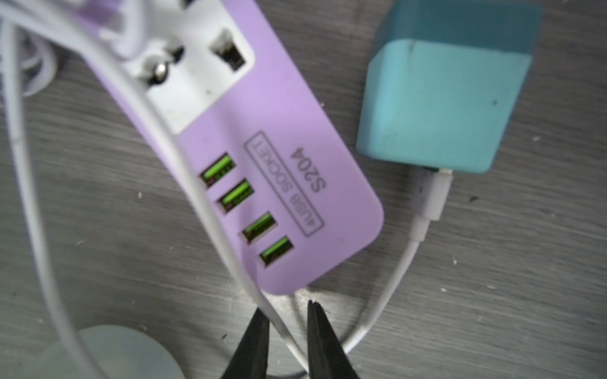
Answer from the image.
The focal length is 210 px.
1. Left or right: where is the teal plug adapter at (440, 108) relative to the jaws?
Right.
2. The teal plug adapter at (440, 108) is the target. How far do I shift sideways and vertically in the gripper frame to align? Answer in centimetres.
Right 4 centimetres, then up 8 centimetres.
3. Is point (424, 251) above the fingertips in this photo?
Yes.
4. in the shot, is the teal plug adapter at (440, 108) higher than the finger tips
Yes.
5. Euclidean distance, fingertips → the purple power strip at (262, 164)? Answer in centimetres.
7 centimetres.
